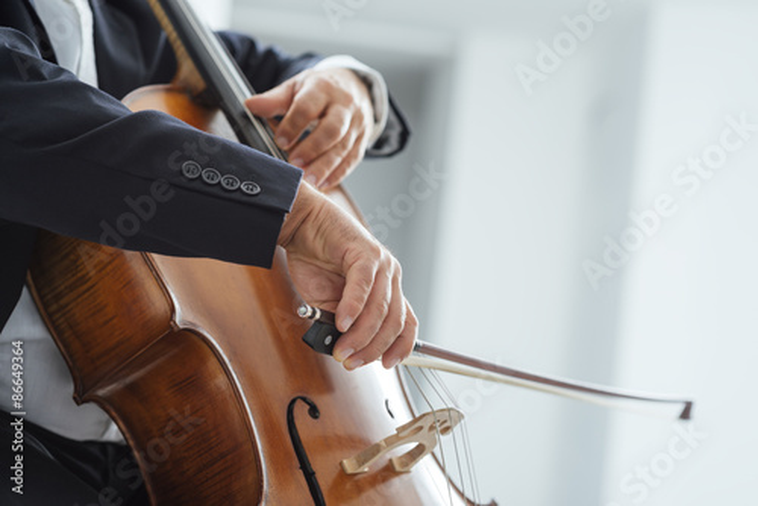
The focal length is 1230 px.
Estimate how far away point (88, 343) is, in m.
1.102
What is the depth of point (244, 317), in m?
1.105
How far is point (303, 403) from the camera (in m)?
1.070
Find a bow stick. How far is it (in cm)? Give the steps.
Pixel: (485, 368)
Edges: (297, 314), (692, 411)
Apparent size = √((692 - 297)² + (411 - 314)²) = 407 px
Physical size ≈ 37.2 cm
Distance = focal length × physical size / apparent size = 1230 × 37.2 / 407 = 112.4 cm
